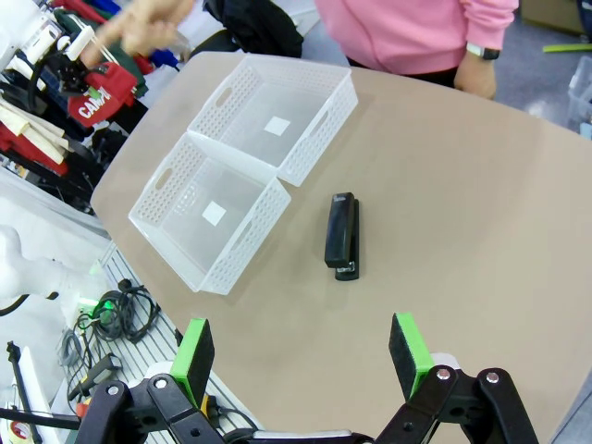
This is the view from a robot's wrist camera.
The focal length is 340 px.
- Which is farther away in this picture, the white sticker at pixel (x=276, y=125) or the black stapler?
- the white sticker
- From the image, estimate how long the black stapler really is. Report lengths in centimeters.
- 12 cm
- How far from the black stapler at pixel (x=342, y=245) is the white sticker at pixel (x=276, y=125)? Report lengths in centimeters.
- 33 cm
